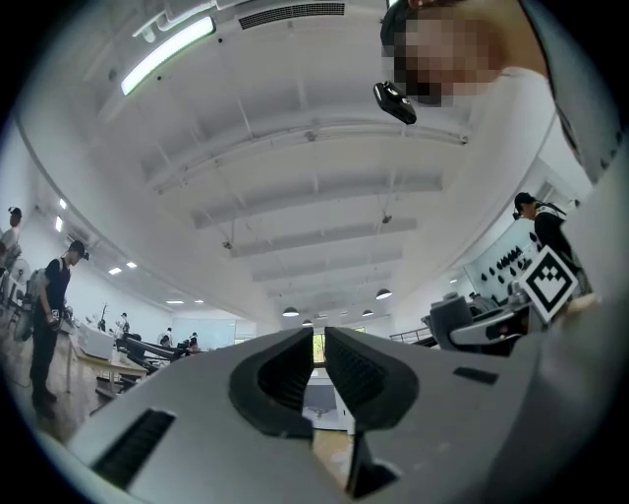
distance from camera to the point at (357, 163)	2.3 m
distance from camera to the point at (350, 145)	2.0 m
distance from camera to the point at (429, 280)	3.8 m
